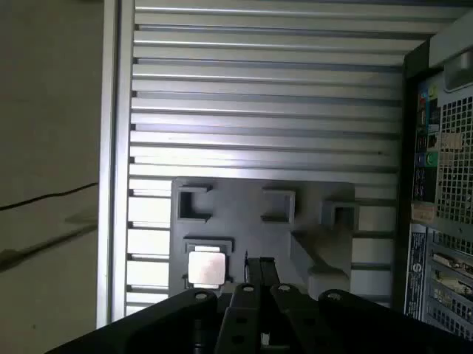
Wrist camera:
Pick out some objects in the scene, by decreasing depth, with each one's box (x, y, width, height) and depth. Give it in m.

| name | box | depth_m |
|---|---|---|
| gray plastic board | [169, 178, 185, 117] | 0.346 |
| white square block | [188, 251, 37, 34] | 0.333 |

